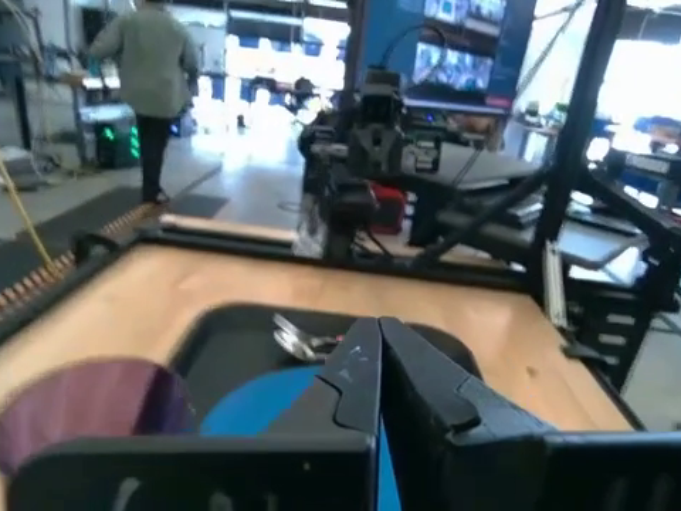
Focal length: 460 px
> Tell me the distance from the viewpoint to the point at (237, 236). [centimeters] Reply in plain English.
Seen from the camera, the point at (237, 236) lies at a depth of 90.6cm.
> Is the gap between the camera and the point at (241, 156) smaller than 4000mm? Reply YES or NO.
NO.
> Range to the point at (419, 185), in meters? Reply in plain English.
From the lens, the point at (419, 185) is about 1.064m away.
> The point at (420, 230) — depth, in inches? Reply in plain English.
The distance between the lens and the point at (420, 230) is 42.6in.
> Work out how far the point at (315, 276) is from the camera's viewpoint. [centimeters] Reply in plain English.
The estimated depth of the point at (315, 276) from the camera is 81.0cm.
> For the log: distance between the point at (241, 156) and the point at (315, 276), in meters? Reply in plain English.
The straight-line distance between the point at (241, 156) and the point at (315, 276) is 5.290m.
